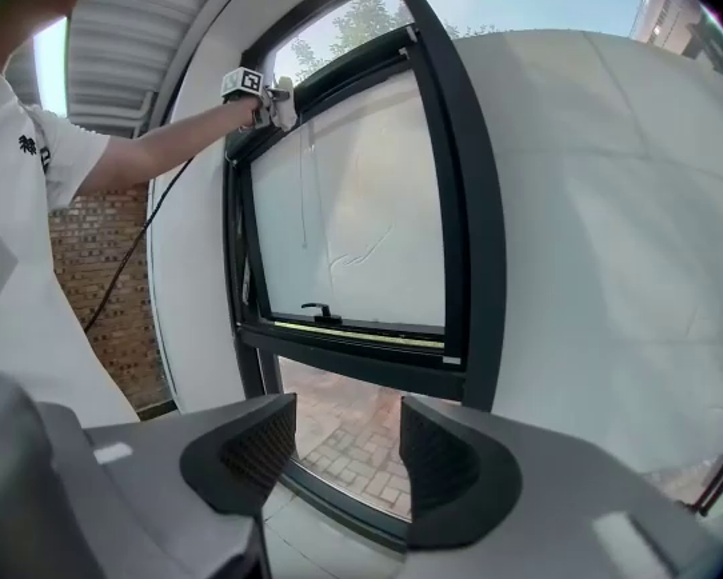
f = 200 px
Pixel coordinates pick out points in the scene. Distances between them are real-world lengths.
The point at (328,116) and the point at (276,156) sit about 26.6 cm from each other.
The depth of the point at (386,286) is 53.9 cm.
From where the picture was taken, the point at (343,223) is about 57.2 cm away.
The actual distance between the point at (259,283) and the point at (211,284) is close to 20.4 cm.
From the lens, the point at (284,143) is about 63.9 cm away.
